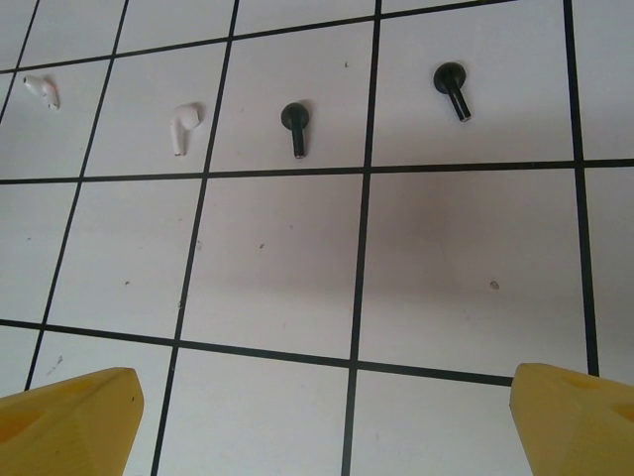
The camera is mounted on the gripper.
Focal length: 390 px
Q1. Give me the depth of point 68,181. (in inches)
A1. 10.7

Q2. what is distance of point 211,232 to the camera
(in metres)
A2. 0.228

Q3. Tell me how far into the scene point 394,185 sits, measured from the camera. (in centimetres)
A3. 20.4

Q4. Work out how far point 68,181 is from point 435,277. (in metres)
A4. 0.252

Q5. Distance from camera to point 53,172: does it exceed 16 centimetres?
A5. Yes

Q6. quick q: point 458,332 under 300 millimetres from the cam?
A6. Yes

